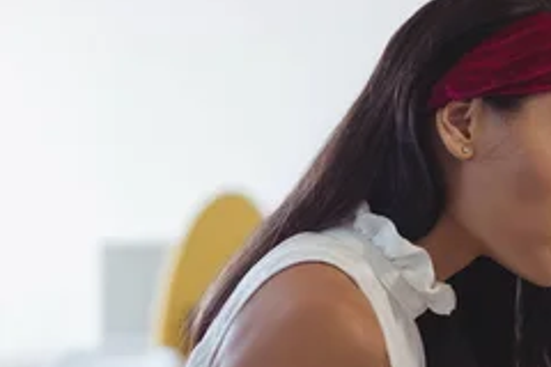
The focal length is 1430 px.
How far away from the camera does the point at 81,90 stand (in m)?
6.68

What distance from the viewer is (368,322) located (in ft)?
3.55

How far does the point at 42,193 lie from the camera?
6757 mm

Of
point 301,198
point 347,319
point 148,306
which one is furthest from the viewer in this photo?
point 148,306

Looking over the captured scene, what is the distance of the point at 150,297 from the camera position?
231 inches

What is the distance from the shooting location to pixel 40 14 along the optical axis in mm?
6817

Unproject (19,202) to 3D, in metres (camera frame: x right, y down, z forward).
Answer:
(-1.23, 0.09, 6.81)

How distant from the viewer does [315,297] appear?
3.51 ft

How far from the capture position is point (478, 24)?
1201 mm

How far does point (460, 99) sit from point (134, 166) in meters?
5.40

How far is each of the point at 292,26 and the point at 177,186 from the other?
885mm

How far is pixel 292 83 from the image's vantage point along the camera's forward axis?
6.11 m

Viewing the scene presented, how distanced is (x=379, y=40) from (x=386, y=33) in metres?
0.04

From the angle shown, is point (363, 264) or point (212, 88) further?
point (212, 88)

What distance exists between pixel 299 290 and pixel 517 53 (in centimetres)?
27

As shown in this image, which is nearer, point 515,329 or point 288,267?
point 288,267

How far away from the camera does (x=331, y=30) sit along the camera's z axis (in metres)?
6.03

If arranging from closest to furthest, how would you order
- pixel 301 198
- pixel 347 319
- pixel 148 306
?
pixel 347 319 → pixel 301 198 → pixel 148 306

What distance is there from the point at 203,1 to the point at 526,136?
534 centimetres

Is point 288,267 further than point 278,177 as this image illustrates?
No

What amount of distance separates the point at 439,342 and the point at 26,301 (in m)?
5.59

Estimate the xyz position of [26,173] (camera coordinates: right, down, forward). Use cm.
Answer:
(-120, -5, 681)

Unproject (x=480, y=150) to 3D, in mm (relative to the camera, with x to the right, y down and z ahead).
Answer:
(167, -27, 1180)
